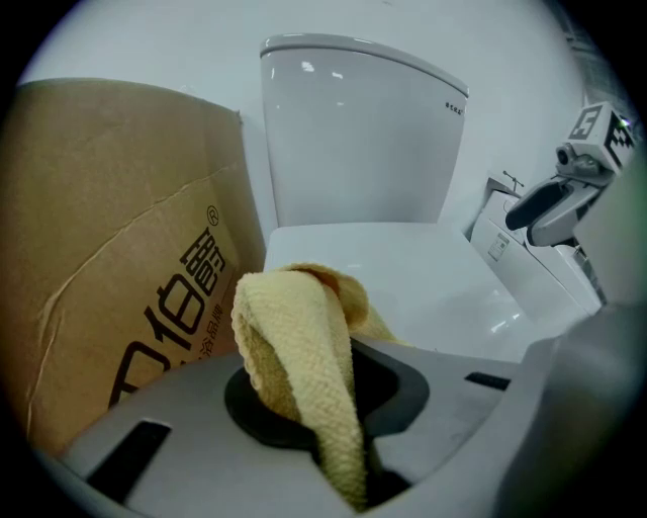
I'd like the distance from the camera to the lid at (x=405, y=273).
17.3 centimetres

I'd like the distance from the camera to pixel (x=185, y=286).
14.8 centimetres

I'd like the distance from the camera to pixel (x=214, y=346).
17.8 centimetres

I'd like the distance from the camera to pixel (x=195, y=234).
17.3 centimetres

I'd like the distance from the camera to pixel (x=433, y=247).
20.8 centimetres

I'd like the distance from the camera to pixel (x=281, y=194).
23.5 centimetres

